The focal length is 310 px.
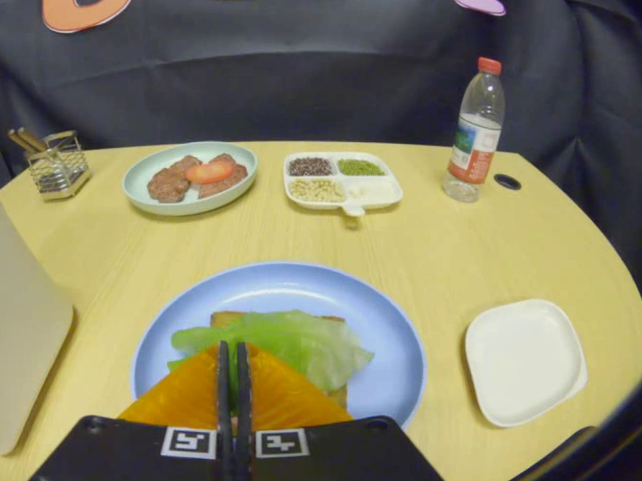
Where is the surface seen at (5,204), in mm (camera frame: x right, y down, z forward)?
(-583, -63, 348)

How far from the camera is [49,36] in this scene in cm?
36.6

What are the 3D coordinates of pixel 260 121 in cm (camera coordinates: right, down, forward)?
(-13.0, -31.7, 66.2)

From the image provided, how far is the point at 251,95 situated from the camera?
616 millimetres

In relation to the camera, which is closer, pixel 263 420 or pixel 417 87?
pixel 263 420

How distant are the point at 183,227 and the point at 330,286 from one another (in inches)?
8.15

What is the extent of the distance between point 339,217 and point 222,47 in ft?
1.716

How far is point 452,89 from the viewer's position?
65.0 cm

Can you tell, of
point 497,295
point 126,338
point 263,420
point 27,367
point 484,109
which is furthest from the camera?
point 484,109

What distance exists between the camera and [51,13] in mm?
320

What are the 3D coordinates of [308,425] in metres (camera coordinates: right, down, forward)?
(0.001, 0.067, 0.081)

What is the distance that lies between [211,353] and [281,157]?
0.457 meters

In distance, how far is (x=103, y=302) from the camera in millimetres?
238

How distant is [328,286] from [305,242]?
9.7cm

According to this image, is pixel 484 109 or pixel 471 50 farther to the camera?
pixel 471 50

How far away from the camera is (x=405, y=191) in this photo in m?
0.454

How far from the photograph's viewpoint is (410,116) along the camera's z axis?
2.273 feet

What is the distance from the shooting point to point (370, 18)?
518 mm

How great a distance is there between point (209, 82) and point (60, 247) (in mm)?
526

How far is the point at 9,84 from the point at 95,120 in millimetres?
354

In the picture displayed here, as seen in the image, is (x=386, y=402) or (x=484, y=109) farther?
(x=484, y=109)

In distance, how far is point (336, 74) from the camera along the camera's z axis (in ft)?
1.991

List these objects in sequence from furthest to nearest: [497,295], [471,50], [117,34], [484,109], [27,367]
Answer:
1. [471,50]
2. [117,34]
3. [484,109]
4. [497,295]
5. [27,367]
